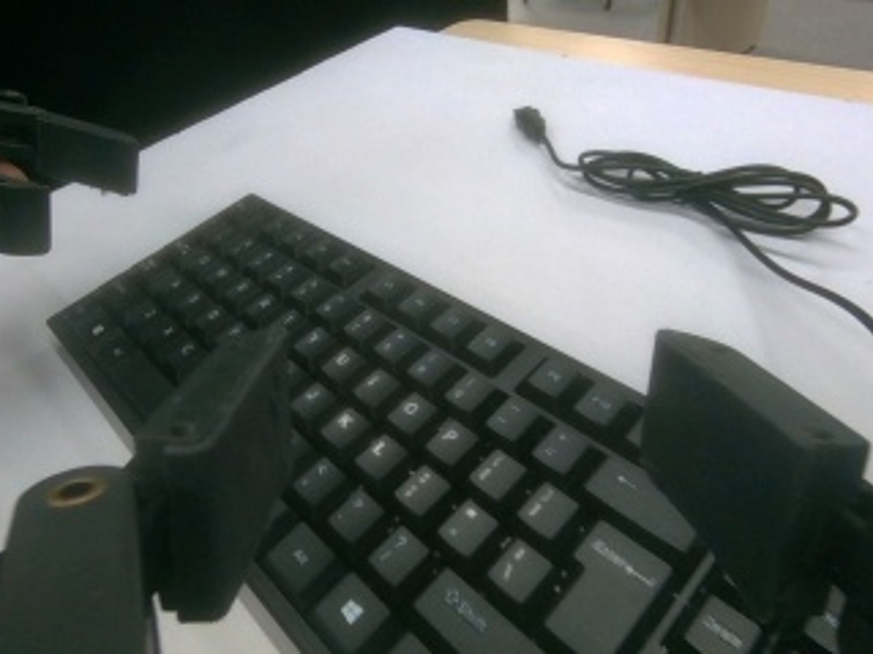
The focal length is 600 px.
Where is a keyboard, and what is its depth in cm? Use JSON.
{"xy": [476, 532], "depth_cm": 17.0}
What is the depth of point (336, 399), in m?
0.22
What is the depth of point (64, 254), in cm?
36.3
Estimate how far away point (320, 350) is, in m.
0.23
